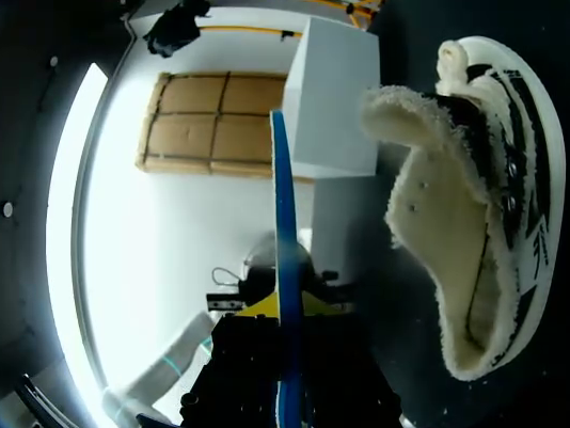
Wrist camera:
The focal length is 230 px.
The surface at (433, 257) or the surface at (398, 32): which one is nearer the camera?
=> The surface at (433, 257) is closer.
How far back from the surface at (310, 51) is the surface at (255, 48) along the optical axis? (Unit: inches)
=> Just about 50.3 inches.
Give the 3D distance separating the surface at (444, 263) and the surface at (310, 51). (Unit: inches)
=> Best guess: 14.2 inches.
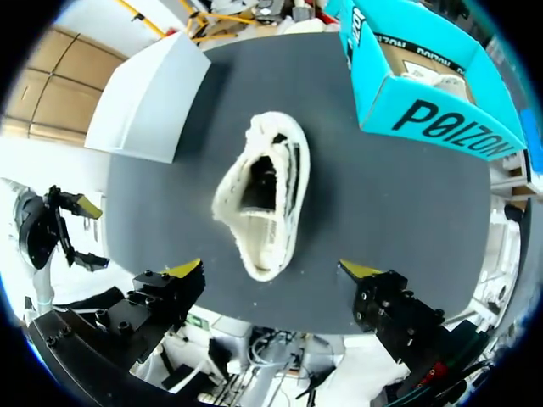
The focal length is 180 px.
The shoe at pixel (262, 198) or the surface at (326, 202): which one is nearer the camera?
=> The shoe at pixel (262, 198) is closer.
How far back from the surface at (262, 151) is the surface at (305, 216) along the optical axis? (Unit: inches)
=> Just about 2.5 inches.
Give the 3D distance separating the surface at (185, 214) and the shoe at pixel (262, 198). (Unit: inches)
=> Best guess: 8.2 inches.
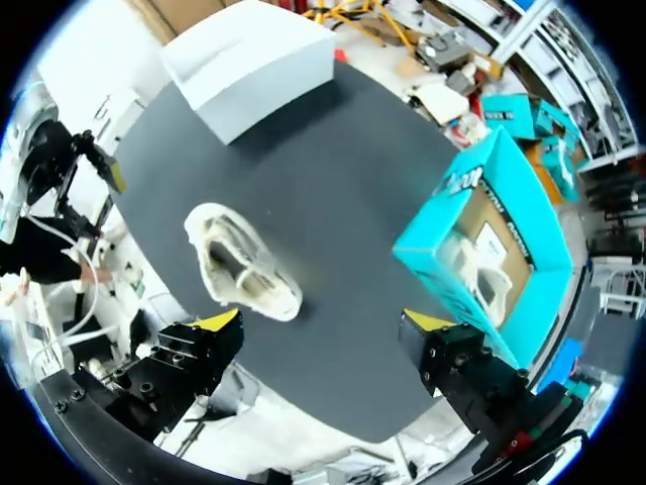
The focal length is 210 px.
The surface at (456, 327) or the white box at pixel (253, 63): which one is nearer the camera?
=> The surface at (456, 327) is closer.
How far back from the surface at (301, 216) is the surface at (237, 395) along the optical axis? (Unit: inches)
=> Just about 16.1 inches.
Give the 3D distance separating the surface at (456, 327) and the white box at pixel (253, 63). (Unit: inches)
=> Best guess: 16.4 inches.
